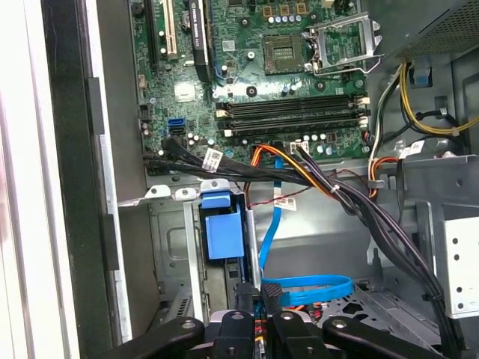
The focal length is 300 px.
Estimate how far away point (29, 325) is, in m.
0.330
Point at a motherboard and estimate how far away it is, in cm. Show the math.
Position in the image: (236, 75)
Edges: (138, 81), (364, 81)
Size in the image = 364 - 138 = 226 px
Real size ≈ 24.3 cm
Distance = focal length × real size / size in the image = 300 × 24.3 / 226 = 32.3 cm
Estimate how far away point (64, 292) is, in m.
0.164
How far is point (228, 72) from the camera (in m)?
0.317
